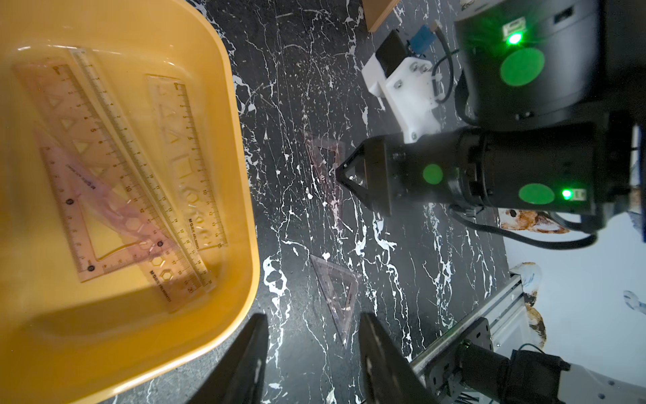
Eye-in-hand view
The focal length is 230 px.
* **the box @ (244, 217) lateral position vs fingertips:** 5.6 cm to the left
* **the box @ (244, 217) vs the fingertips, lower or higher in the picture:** higher
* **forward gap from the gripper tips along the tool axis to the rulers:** 12.4 cm
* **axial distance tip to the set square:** 14.0 cm
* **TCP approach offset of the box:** 9.1 cm
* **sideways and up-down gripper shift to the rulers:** 15.1 cm to the left, 2.4 cm up
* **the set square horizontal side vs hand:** right
